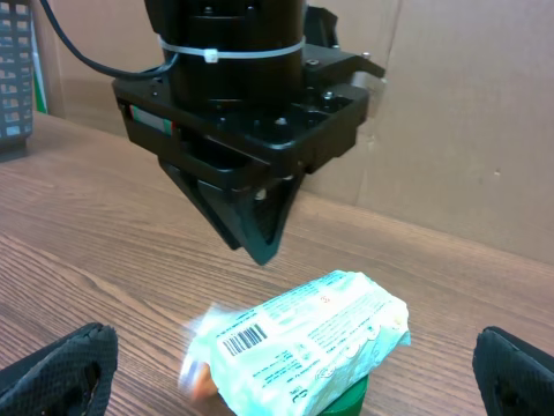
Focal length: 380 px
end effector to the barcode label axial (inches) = 3.4
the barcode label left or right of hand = left
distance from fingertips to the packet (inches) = 4.3
